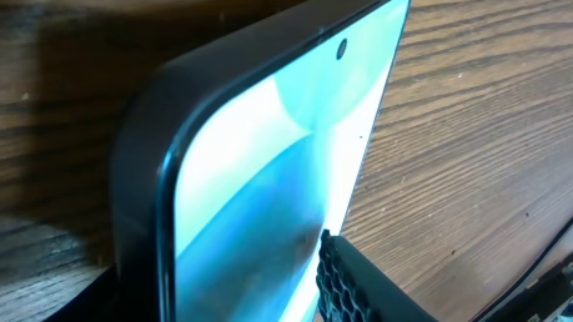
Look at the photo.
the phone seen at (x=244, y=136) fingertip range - 4.6 centimeters
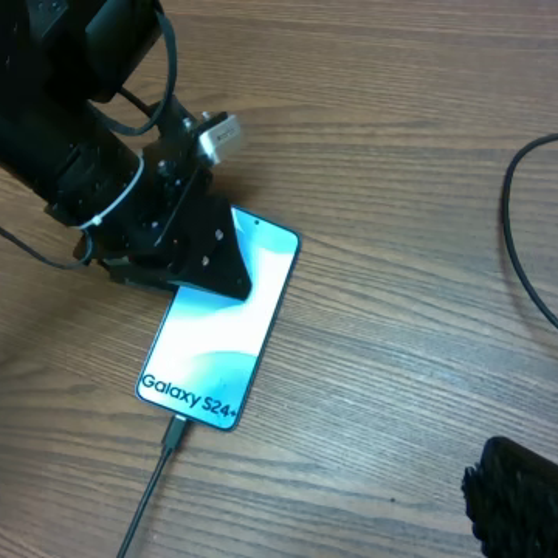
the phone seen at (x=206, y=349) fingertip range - 27.8 centimeters
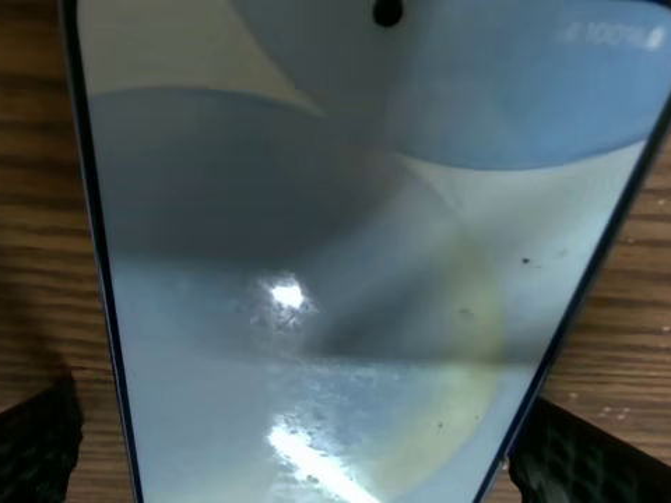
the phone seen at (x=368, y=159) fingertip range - 5.8 centimeters
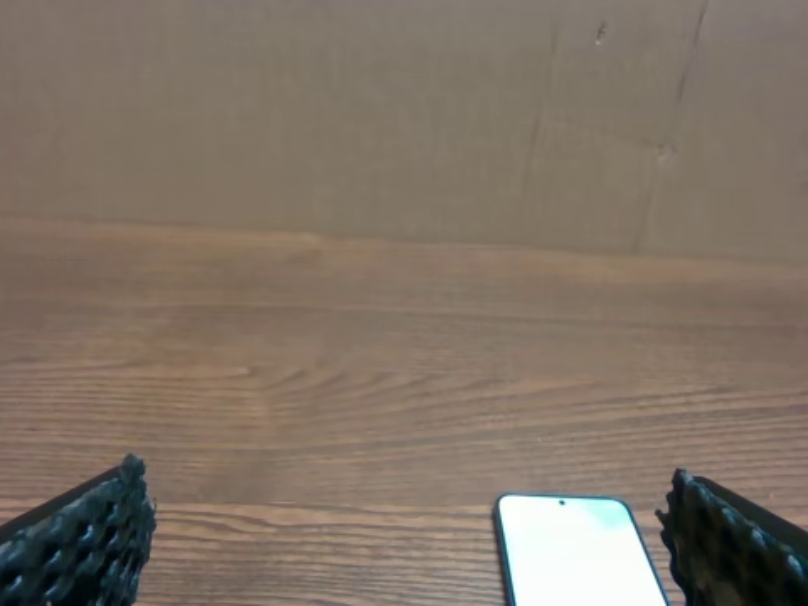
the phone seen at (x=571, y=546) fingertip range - 22.6 centimeters
